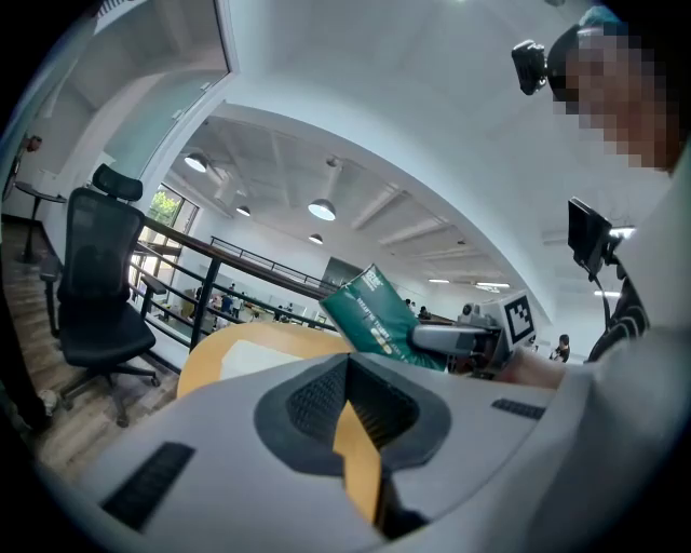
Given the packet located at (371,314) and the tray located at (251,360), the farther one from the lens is the tray.
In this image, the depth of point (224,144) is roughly 2.4 m.
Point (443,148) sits 1.2 m from the camera.
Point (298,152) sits 2.8 m from the camera.
